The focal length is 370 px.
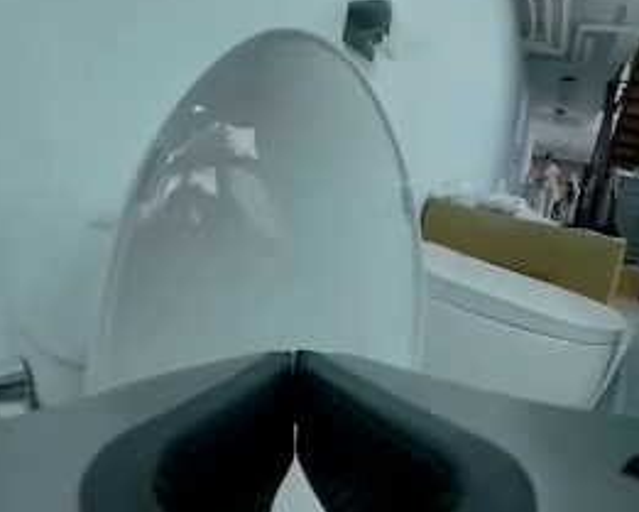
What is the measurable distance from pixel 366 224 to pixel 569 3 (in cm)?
387.0

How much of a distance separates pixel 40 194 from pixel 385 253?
1.393 ft

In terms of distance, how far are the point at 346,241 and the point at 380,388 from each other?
26.5 centimetres

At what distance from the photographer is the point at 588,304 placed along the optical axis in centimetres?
98.9

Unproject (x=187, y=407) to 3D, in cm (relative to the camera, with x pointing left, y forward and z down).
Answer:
(2.9, 8.2, 3.5)

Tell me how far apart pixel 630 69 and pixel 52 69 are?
562.8 centimetres

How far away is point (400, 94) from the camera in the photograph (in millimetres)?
1136

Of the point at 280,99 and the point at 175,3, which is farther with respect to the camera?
the point at 175,3

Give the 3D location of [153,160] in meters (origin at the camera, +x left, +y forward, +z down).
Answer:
(0.084, 0.172, -0.046)

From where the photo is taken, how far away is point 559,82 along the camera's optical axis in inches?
172.14

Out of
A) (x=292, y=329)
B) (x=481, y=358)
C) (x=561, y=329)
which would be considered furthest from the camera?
(x=481, y=358)

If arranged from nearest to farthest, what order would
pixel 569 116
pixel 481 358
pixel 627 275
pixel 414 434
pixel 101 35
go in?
1. pixel 414 434
2. pixel 101 35
3. pixel 481 358
4. pixel 627 275
5. pixel 569 116

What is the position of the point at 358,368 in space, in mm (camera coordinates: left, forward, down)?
(-11, 103, 31)

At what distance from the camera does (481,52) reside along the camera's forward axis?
6.282ft

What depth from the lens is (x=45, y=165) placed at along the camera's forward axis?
0.38 meters

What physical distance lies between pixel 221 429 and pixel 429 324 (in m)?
1.02

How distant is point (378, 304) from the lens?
0.40 meters

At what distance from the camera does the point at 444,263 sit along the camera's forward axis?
117.8cm

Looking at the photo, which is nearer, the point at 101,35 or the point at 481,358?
the point at 101,35

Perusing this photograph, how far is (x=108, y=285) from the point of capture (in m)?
0.16

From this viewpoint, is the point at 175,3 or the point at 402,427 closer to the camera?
the point at 402,427

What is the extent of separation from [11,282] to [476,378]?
41.04 inches

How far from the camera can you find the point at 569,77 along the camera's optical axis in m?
4.26
